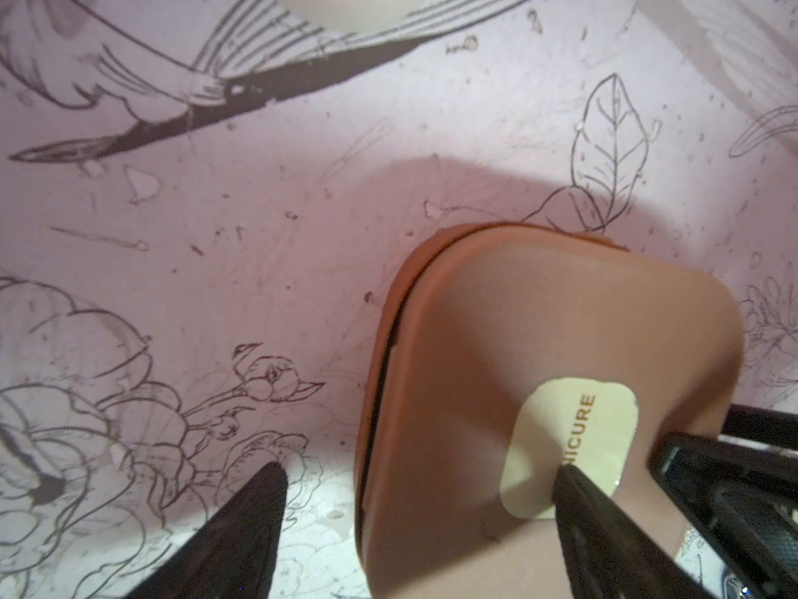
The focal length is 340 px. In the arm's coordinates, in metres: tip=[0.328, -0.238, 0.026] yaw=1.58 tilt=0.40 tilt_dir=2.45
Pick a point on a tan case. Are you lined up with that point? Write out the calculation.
Tan case: pixel (515, 306)
Spot straight below the gripper: (422, 485)
Offset right in the picture ≈ 0.019 m
Offset up in the picture ≈ 0.050 m
Picture right, in the arm's axes = (cos(yaw), sin(yaw)) = (cos(1.58), sin(1.58)) = (-0.009, 1.000)
Picture up, in the arm's axes = (-sin(yaw), cos(yaw)) = (-1.000, -0.009)
Move = offset right * picture right + offset up * picture up = 0.019 * (-0.009, 1.000) + 0.050 * (-1.000, -0.009) = (-0.050, 0.019) m
Goal = tip + move = (0.328, -0.238) + (-0.050, 0.019) = (0.278, -0.219) m
Length of the move = sqrt((-0.050)^2 + 0.019^2) = 0.053 m
Lined up (within 0.02 m)? 0.053 >= 0.02, so no
